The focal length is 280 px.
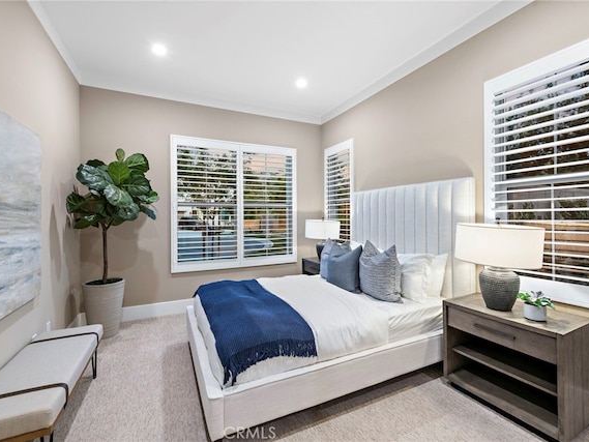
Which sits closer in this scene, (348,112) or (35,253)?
(35,253)

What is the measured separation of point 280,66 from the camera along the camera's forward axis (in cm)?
321

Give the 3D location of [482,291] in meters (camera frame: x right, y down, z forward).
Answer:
(1.38, 0.51, 2.01)

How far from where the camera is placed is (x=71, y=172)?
3245 mm

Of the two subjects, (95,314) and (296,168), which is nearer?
(95,314)

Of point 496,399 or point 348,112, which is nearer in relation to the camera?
point 496,399

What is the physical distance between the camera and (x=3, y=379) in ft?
5.45

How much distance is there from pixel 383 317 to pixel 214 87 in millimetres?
3420

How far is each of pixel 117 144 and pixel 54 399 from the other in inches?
120

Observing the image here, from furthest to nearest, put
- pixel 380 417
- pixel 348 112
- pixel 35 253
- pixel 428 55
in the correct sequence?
1. pixel 348 112
2. pixel 428 55
3. pixel 35 253
4. pixel 380 417

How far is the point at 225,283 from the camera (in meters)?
2.87

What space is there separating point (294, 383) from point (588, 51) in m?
2.83

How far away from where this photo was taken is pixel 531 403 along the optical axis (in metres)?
1.80

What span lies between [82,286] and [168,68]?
261 cm

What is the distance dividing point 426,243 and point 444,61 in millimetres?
1803

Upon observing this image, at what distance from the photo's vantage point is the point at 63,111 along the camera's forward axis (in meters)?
2.98

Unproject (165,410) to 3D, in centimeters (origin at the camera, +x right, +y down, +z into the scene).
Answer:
(-89, 131, 200)

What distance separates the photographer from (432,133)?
2856 mm

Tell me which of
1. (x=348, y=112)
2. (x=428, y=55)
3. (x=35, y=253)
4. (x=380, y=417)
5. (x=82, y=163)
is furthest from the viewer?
(x=348, y=112)

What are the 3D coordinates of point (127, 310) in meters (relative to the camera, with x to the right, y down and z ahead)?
(-2.13, 1.14, 3.70)

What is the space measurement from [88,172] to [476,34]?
389cm

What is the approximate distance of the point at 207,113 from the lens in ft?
13.5

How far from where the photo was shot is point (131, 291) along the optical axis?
3741 mm
